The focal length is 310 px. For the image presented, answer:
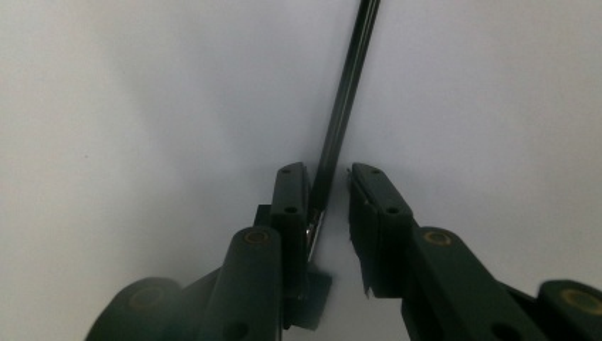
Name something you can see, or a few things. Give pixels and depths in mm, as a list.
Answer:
- black pen (341, 121): 102 mm

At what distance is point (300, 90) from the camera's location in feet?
0.343

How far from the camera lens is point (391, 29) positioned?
99mm

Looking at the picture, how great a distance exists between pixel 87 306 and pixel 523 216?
0.173 metres

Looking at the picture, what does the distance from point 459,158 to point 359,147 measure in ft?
0.113

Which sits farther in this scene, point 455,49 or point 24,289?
point 24,289

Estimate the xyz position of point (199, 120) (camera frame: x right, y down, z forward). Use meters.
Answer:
(-0.035, -0.018, 0.109)

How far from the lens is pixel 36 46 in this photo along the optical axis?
10.7cm

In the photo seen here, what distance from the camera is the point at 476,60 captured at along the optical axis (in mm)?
99

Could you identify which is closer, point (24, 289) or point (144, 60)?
point (144, 60)

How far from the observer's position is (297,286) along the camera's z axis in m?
0.073

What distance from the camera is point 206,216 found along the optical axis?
116 mm

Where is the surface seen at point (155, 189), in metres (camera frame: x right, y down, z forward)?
(-0.054, 0.007, 0.115)

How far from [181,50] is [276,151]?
0.047 m

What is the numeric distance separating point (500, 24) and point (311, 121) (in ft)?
0.219

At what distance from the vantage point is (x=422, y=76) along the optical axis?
10.1cm

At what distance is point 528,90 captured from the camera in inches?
3.93

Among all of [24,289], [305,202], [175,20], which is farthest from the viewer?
[24,289]
